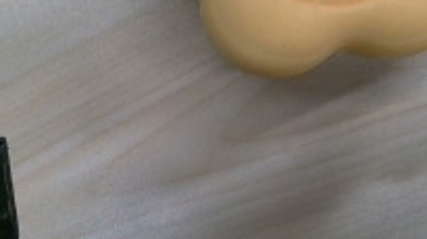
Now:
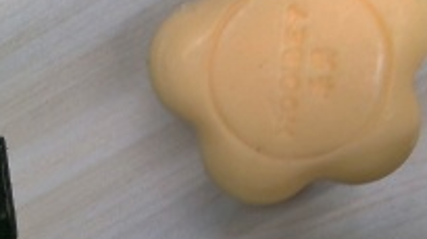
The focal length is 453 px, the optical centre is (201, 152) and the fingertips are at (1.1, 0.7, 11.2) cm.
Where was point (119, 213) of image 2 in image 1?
[100, 106]
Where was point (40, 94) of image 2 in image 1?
out of view
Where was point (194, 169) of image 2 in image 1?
[193, 56]
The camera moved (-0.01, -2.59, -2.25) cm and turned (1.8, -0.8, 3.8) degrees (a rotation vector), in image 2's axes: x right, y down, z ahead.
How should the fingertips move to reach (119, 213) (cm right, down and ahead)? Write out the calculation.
Same point in image 1: (100, 106)
Lens distortion: small
Corrected for the turn = (100, 106) rotated by (-1.8, 0.8, -3.8) degrees = (105, 127)
Parallax in y = 127 - 213 = -86 px
Pixels from centre = 127 - 152 = -25 px
Depth = (focal length * move down - pixels from centre * move ahead) / parallax = (453 * (-2.59) - (-25) * (-2.25)) / (-86) = (-1173.27 - 56.25) / (-86) = -1229.52 / (-86) = 14.3 cm
Right of the camera = (x - centre x) * depth / focal length = (119 - 201) * 14.3 / 453 = -2.6 cm
Down from the camera = (y - centre y) * depth / focal length = (213 - 152) * 14.3 / 453 = 1.9 cm
From the fingertips = (right, down, depth) - fingertips = (-2.6, 1.9, 14.3) - (1.1, 0.7, 11.2) = (-3.7, 1.2, 3.1) cm
Between the fingers? no
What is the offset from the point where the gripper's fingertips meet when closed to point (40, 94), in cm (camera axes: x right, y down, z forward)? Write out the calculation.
Same point in image 1: out of view, so can't triangulate
Depth: about 13.8 cm
Right of the camera = (x - centre x) * depth / focal length = (40 - 201) * 13.8 / 453 = -4.9 cm
Down from the camera = (y - centre y) * depth / focal length = (94 - 152) * 13.8 / 453 = -1.8 cm
From the fingertips = (right, down, depth) - fingertips = (-4.9, -1.8, 13.8) - (1.1, 0.7, 11.2) = (-6.0, -2.5, 2.6) cm
Between the fingers? no
